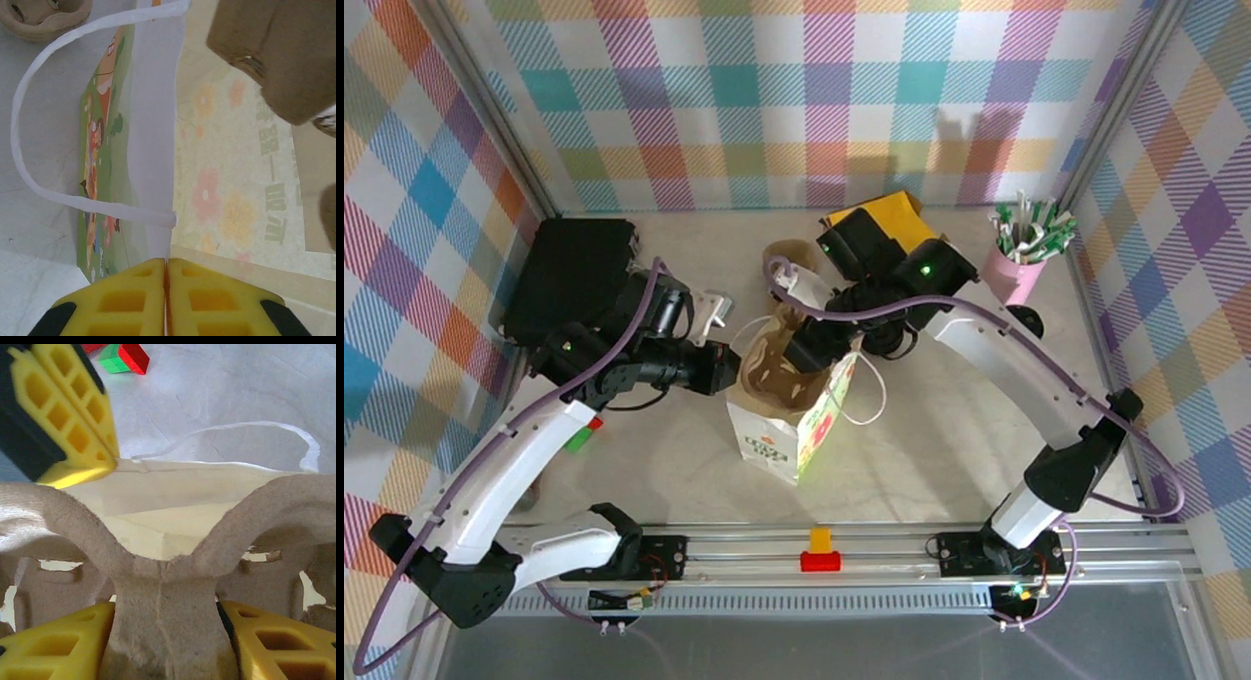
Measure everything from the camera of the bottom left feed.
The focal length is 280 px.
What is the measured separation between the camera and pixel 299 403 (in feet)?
1.26

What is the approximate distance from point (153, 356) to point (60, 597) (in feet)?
1.53

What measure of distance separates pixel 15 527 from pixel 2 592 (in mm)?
54

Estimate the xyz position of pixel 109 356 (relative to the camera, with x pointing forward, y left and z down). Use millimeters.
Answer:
(443, 95, -252)

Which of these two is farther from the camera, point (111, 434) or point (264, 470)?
point (264, 470)

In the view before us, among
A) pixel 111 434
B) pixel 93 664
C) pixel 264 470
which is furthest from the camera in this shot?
pixel 264 470

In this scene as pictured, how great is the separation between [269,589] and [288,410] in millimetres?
352

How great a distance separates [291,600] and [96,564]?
83mm

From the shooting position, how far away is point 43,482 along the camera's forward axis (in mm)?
118

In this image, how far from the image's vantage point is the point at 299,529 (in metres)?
0.09

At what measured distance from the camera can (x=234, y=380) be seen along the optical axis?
1.368 feet

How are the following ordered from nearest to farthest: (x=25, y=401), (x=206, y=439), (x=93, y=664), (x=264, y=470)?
(x=93, y=664) < (x=25, y=401) < (x=264, y=470) < (x=206, y=439)

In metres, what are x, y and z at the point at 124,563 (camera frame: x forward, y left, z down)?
(0.066, 0.010, 0.012)

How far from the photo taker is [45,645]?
69mm

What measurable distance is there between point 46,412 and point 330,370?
0.42 meters

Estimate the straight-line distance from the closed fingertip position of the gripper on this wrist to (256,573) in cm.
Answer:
3.9

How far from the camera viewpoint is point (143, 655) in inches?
2.45

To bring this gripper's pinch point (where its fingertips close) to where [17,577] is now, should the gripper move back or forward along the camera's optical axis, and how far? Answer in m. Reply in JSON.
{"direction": "forward", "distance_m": 0.021}

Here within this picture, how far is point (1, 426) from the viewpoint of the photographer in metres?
0.09

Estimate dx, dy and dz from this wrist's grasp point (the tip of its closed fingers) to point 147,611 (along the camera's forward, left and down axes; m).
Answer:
(-0.027, 0.005, -0.012)

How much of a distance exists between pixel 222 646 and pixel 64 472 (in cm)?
8.8

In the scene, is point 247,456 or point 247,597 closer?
point 247,597

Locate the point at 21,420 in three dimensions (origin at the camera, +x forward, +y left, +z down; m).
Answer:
(0.091, 0.049, -0.031)

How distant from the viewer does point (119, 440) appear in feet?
1.47

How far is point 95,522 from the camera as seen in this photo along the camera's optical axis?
0.07m

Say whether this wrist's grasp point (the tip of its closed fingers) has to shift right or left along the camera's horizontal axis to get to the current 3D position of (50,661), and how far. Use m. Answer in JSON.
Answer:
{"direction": "left", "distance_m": 0.025}

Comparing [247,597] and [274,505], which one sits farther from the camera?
[247,597]
